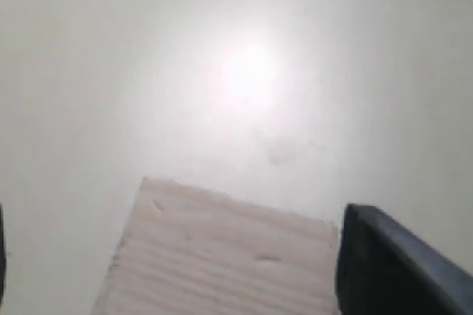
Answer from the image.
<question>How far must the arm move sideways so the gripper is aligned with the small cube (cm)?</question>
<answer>0.7 cm right.</answer>
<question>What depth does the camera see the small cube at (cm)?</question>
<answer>Approximately 11.4 cm.</answer>
